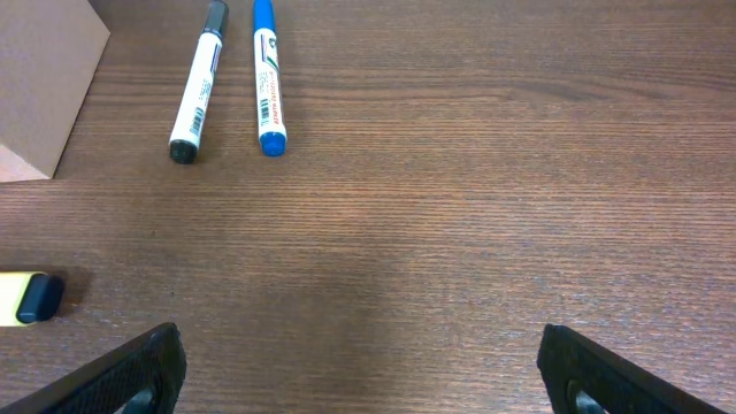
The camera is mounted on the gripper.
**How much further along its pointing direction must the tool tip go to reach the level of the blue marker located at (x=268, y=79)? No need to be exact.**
17 centimetres

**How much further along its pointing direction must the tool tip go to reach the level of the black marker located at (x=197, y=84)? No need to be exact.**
17 centimetres

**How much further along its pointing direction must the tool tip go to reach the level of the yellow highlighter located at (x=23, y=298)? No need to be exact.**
7 centimetres

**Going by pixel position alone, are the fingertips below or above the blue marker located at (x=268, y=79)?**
below

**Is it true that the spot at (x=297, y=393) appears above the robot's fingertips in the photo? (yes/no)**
no

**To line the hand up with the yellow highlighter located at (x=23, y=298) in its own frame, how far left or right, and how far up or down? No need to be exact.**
left 16 centimetres and down 4 centimetres

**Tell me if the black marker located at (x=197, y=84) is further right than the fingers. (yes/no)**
no

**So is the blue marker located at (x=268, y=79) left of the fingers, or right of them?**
left

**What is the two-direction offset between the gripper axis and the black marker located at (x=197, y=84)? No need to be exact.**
left 11 centimetres and up 4 centimetres

